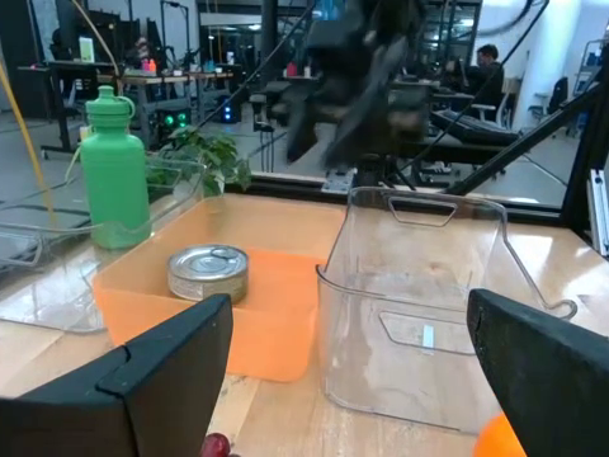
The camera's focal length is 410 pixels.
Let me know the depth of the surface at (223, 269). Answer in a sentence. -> The surface at (223, 269) has a depth from the camera of 431 mm.
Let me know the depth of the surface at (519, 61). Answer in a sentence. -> The surface at (519, 61) has a depth from the camera of 3625 mm.
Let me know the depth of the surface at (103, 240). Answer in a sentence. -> The surface at (103, 240) has a depth from the camera of 504 mm.
